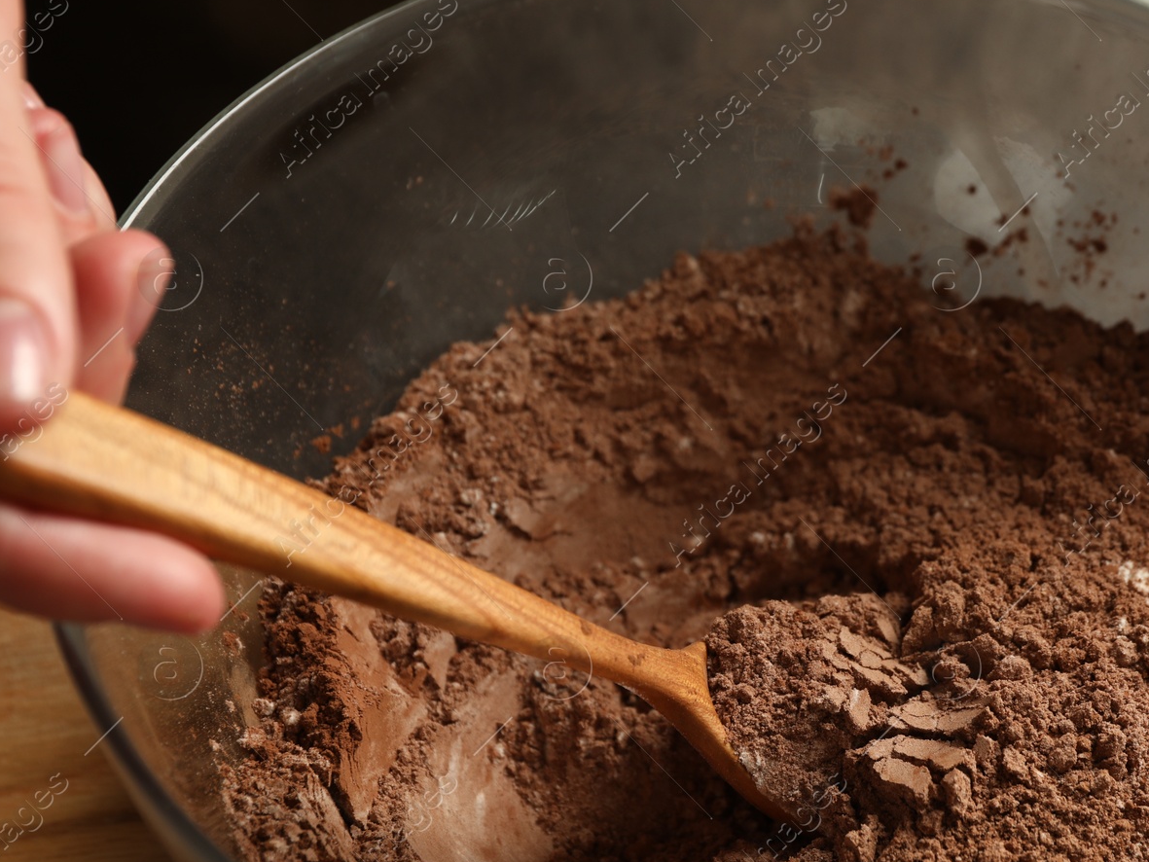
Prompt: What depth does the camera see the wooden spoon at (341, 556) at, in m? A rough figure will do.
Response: 0.23 m

